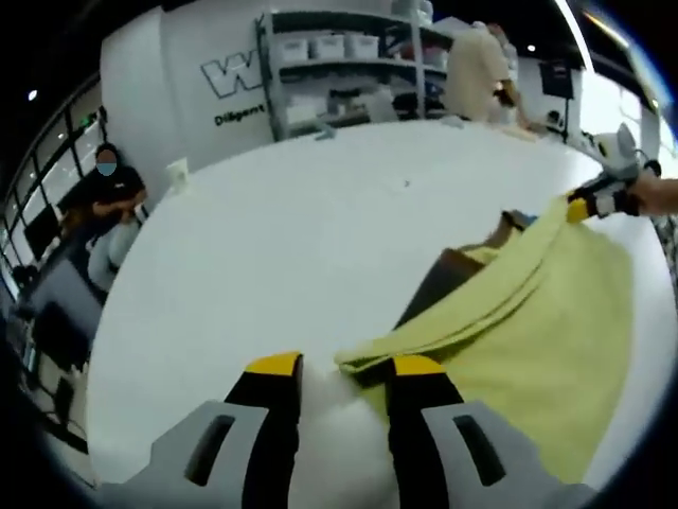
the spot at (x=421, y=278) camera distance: 178 mm
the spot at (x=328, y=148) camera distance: 527 mm
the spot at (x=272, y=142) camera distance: 2123 mm
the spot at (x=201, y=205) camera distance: 366 mm
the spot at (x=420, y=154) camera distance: 437 mm
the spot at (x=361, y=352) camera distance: 112 mm
